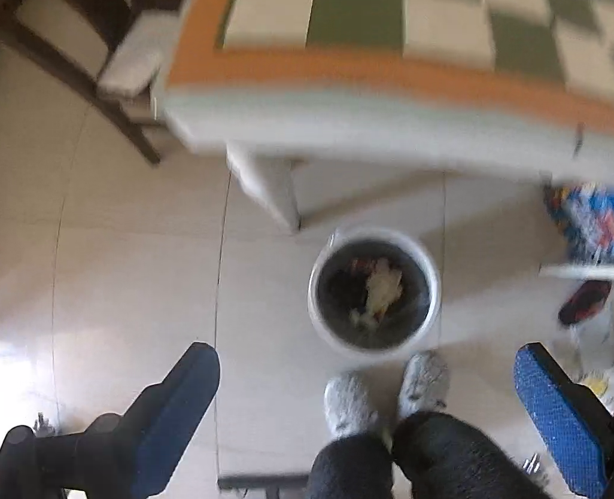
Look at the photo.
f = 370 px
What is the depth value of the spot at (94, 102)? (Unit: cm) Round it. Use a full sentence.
The range from the camera to the spot at (94, 102) is 63 cm.
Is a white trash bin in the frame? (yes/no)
yes
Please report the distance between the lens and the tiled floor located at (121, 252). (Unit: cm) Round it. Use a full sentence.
The distance from the camera to the tiled floor located at (121, 252) is 99 cm.
